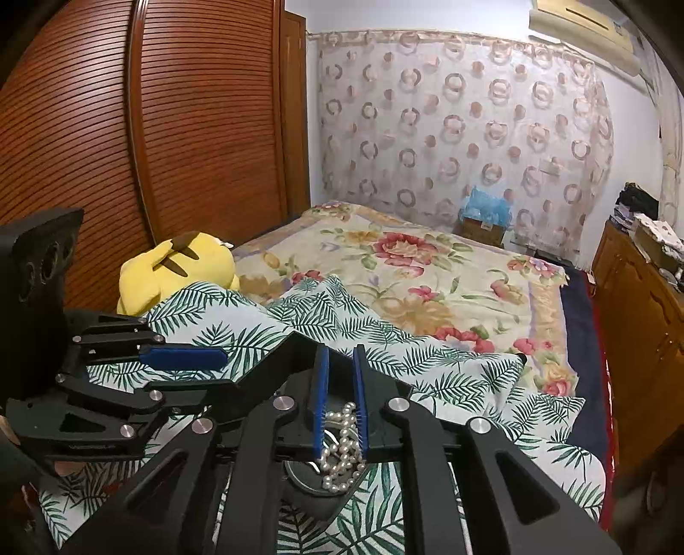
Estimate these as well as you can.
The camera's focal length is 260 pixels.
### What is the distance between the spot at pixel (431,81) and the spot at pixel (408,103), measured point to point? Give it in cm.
About 25.1 centimetres.

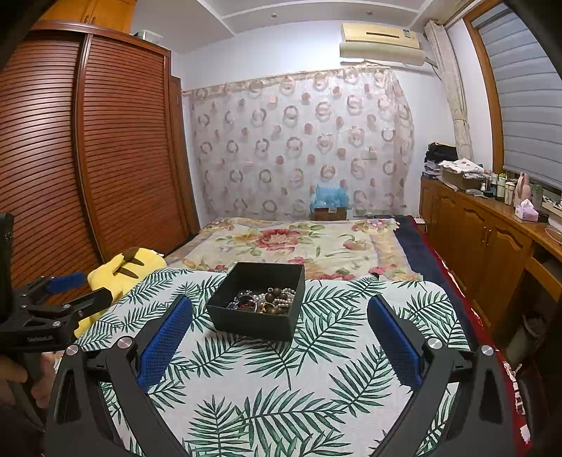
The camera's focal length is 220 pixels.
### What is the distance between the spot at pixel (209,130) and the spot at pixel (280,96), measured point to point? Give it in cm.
About 84.4 centimetres.

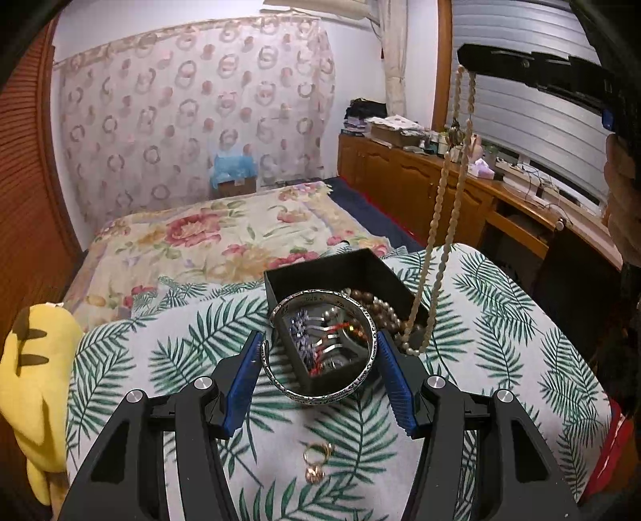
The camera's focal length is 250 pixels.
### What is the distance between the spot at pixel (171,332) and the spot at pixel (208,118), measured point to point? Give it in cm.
About 186.7 centimetres.

